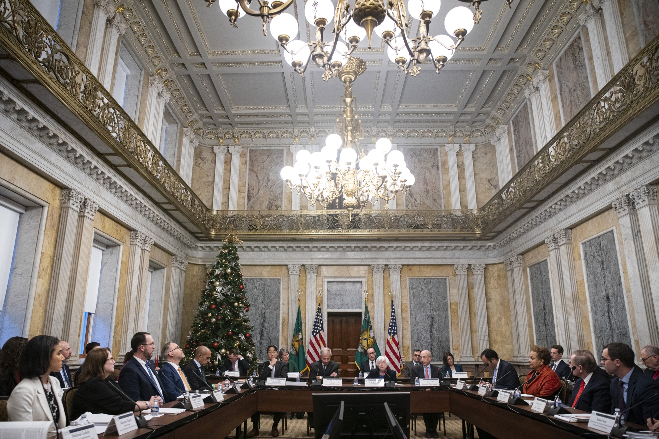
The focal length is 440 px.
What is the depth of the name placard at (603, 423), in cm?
345.1
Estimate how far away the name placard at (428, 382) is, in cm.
753.5
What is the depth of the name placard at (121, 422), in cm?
328.7
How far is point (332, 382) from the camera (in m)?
7.320
